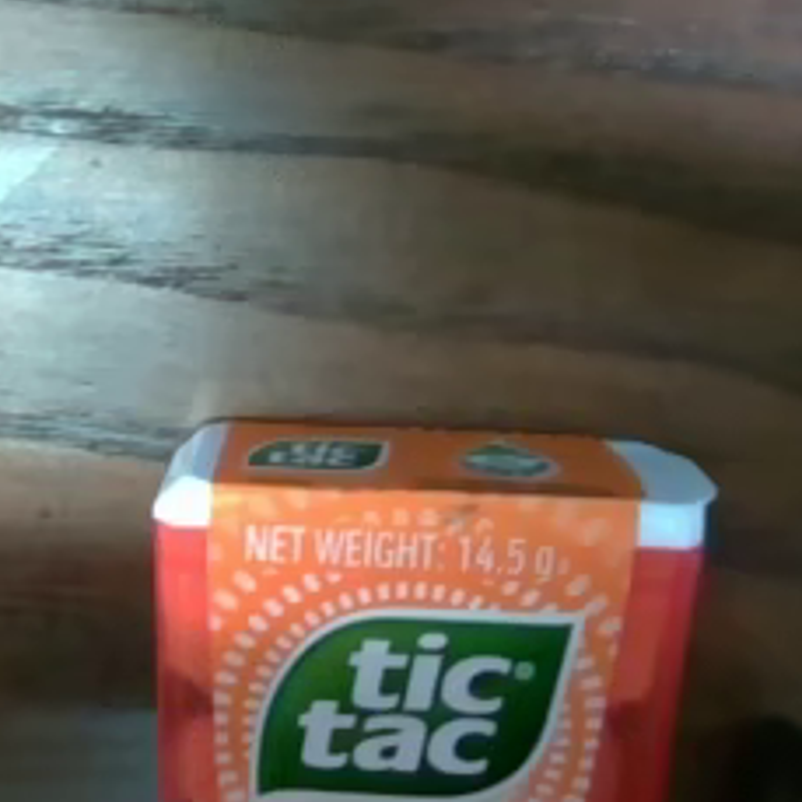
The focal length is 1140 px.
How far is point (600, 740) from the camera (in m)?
0.081
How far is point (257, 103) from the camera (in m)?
0.087
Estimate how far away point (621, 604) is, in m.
0.078
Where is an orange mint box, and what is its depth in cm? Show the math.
Location: (425, 579)
Endpoints: (159, 707), (674, 707)
Apparent size = 674 - 159 = 515 px
True size ≈ 3.7 cm
Distance from the camera = focal length * true size / apparent size = 1140 * 3.7 / 515 = 8.2 cm
